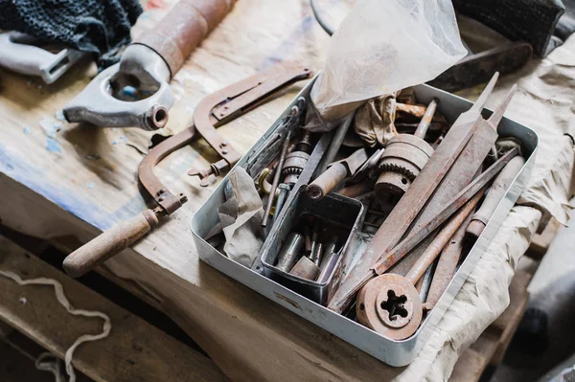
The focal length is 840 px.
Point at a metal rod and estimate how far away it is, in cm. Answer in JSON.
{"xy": [442, 239], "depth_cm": 85.4}
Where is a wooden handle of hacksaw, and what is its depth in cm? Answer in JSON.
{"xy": [109, 243], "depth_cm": 87.7}
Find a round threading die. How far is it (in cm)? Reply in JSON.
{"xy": [390, 306], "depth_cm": 79.9}
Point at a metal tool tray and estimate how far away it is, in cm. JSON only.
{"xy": [344, 323], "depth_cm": 78.2}
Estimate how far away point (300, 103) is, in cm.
96.5
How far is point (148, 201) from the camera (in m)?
0.958
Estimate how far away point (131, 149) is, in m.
1.008
